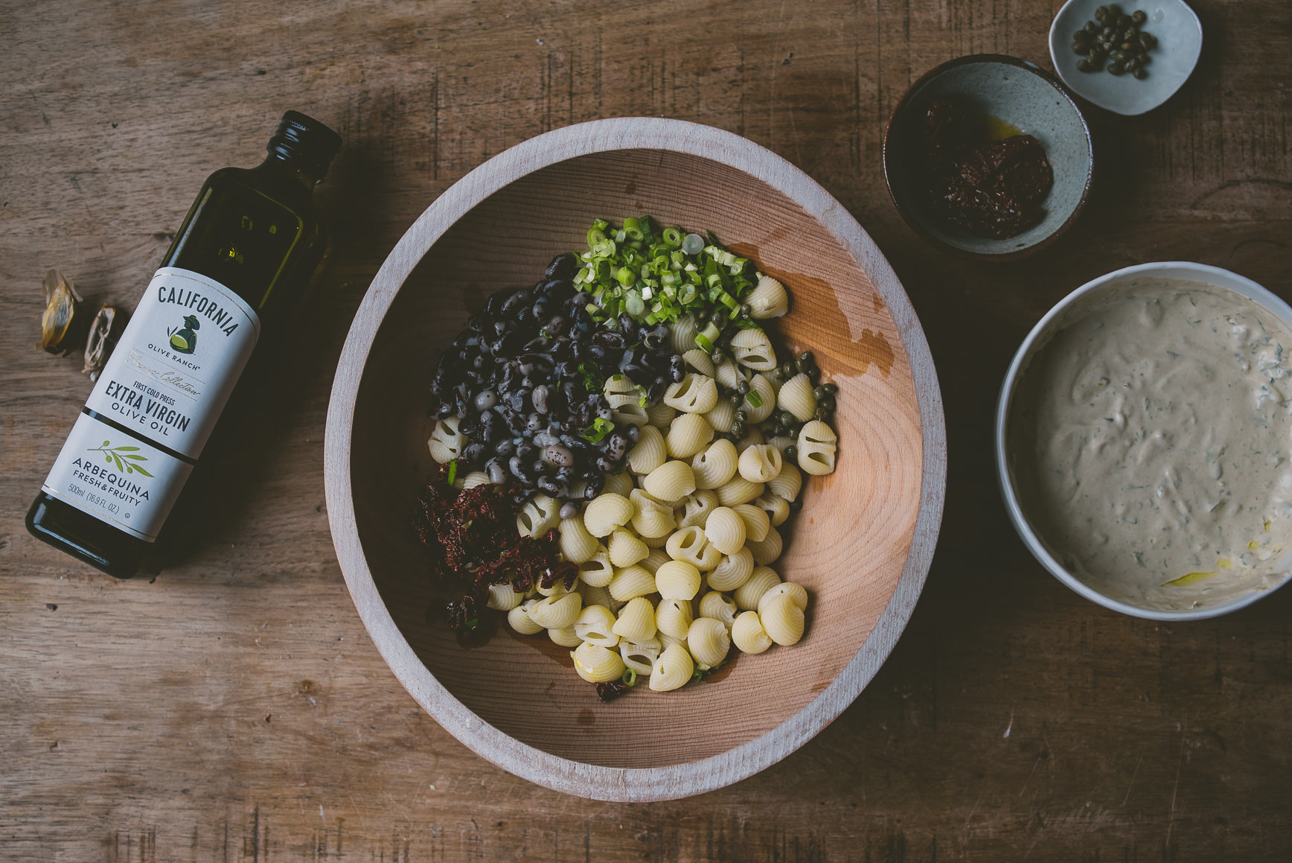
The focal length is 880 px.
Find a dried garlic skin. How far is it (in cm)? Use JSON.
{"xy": [58, 314], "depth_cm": 50.9}
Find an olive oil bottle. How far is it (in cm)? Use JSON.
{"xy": [186, 351], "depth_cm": 45.3}
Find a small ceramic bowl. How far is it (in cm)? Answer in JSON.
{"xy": [1013, 109], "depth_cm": 48.6}
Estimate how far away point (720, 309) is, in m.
0.458
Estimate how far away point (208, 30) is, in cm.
52.4
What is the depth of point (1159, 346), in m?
0.456
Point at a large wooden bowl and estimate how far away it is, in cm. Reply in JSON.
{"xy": [827, 537], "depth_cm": 45.7}
